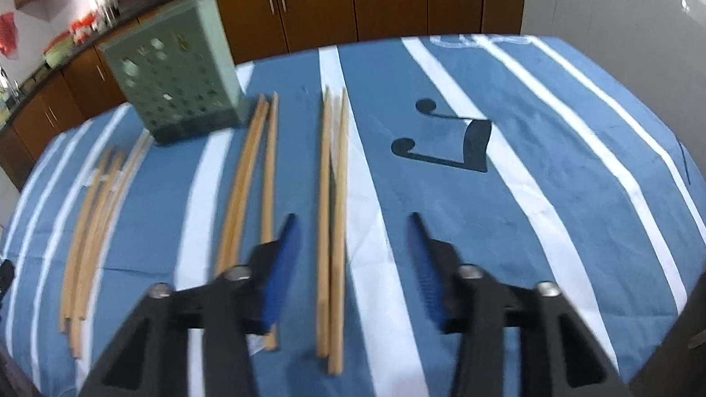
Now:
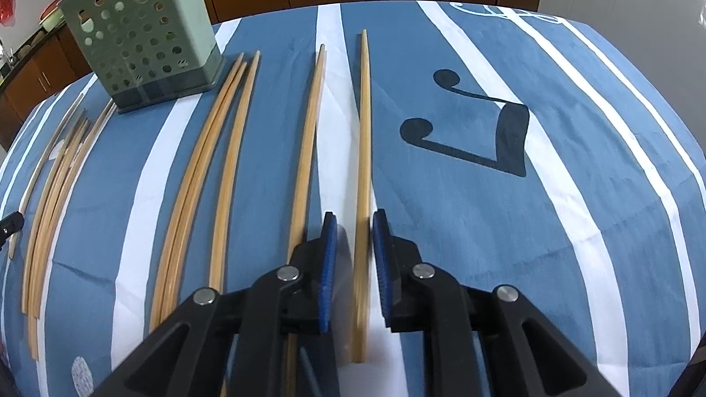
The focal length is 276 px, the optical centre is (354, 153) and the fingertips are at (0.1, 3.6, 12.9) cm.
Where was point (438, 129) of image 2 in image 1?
[419, 144]
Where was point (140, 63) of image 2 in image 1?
[180, 103]
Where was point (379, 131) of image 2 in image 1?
[375, 149]
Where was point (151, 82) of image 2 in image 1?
[189, 119]
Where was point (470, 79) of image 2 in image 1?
[444, 104]
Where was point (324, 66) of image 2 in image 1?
[330, 103]
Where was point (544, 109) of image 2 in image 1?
[505, 120]
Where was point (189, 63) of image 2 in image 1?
[222, 104]
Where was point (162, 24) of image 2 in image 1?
[200, 72]
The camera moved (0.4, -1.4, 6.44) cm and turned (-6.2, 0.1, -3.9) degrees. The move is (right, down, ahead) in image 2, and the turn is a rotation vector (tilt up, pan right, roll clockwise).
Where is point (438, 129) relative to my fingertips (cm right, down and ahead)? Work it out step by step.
Match in image 1: (419, 144)
Lens distortion: too large to triangulate
Depth by eye ≈ 17.0 cm
Right of the camera ≈ 5.4 cm
Down from the camera ≈ -1.5 cm
Offset = (right, down, depth) - fingertips = (5.4, -1.5, 17.0) - (0.1, 3.6, 12.9) = (5.3, -5.1, 4.1) cm
Between the fingers? no
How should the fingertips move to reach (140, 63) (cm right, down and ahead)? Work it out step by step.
Match in image 1: (180, 103)
Lens distortion: too large to triangulate
Depth by eye ≈ 17.7 cm
Right of the camera ≈ -18.6 cm
Down from the camera ≈ -7.9 cm
Offset = (right, down, depth) - fingertips = (-18.6, -7.9, 17.7) - (0.1, 3.6, 12.9) = (-18.7, -11.5, 4.8) cm
Between the fingers? no
